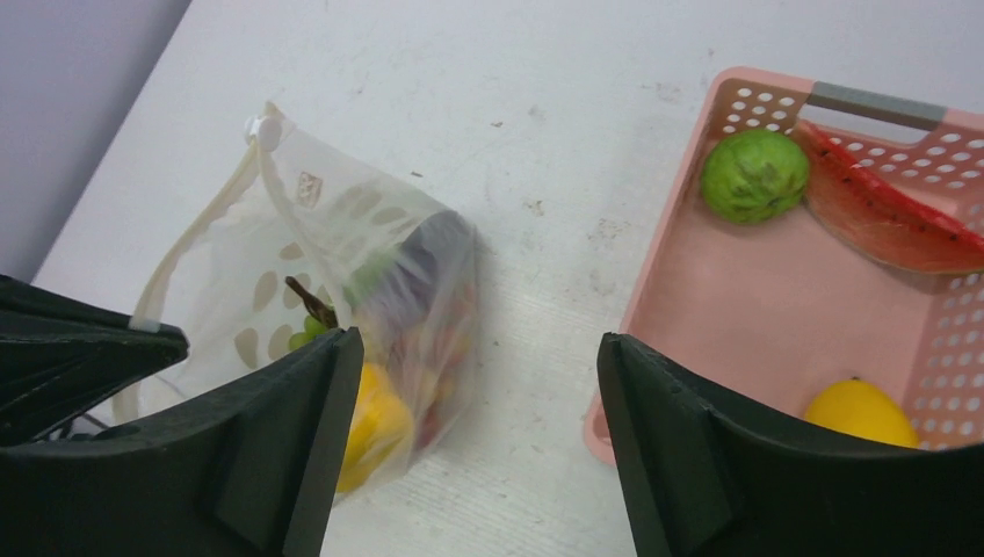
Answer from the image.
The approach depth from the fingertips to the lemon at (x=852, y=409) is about 5.6 cm.
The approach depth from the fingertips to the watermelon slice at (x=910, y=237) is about 15.9 cm.
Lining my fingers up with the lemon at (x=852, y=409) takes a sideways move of 23.3 cm right.
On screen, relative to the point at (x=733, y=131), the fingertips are lower.
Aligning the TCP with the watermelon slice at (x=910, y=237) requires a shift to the right.
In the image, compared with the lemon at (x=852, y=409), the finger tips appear higher.
